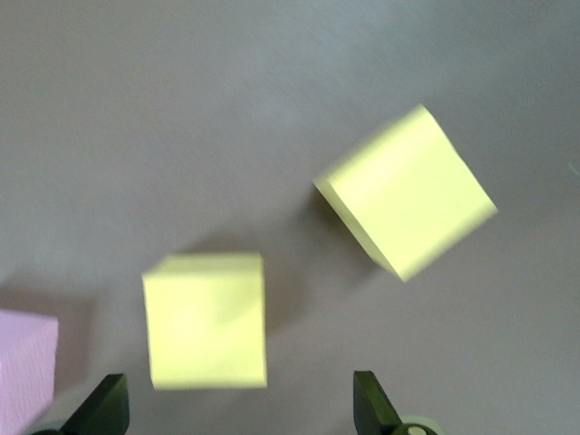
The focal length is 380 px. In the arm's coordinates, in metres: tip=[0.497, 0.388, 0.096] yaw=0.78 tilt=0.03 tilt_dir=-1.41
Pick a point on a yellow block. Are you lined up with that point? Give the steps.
Yellow block: pixel (203, 297)
Where the gripper would land: (246, 343)
Error right in the image ≈ -0.021 m
Error up in the image ≈ 0.025 m
Image right, in the arm's axes = (cos(yaw), sin(yaw)) = (cos(0.78), sin(0.78)) = (0.711, 0.703)
Image up, in the arm's axes = (-sin(yaw), cos(yaw)) = (-0.703, 0.711)
Move = error right * image right + error up * image up = -0.021 * (0.711, 0.703) + 0.025 * (-0.703, 0.711) = (-0.033, 0.003) m
New position = tip + move = (0.497, 0.388) + (-0.033, 0.003) = (0.464, 0.391) m
Distance to move = sqrt((-0.033)^2 + 0.003^2) = 0.033 m
Lined up (within 0.02 m)? 0.033 >= 0.02, so no
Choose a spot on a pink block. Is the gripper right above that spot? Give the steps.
Pink block: pixel (1, 351)
Where the gripper would land: (246, 343)
Error right in the image ≈ -0.135 m
Error up in the image ≈ -0.007 m
Image right, in the arm's axes = (cos(yaw), sin(yaw)) = (cos(0.78), sin(0.78)) = (0.711, 0.703)
Image up, in the arm's axes = (-sin(yaw), cos(yaw)) = (-0.703, 0.711)
Move = error right * image right + error up * image up = -0.135 * (0.711, 0.703) + (-0.007) * (-0.703, 0.711) = (-0.091, -0.100) m
New position = tip + move = (0.497, 0.388) + (-0.091, -0.100) = (0.406, 0.288) m
Distance to move = sqrt((-0.091)^2 + (-0.100)^2) = 0.135 m
Lined up (within 0.02 m)? 0.135 >= 0.02, so no
